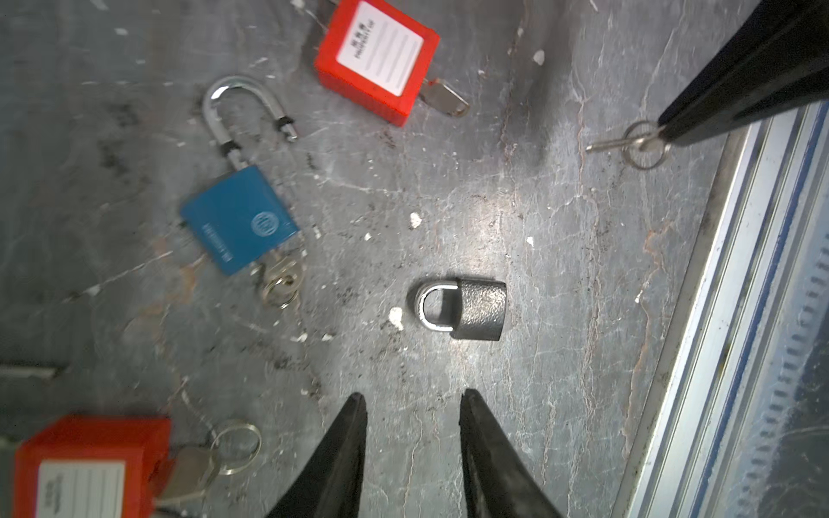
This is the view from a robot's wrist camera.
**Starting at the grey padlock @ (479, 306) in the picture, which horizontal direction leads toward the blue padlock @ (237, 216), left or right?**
left

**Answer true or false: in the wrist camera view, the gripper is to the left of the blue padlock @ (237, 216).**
false

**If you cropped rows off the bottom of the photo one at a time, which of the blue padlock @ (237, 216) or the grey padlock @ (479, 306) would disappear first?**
the grey padlock

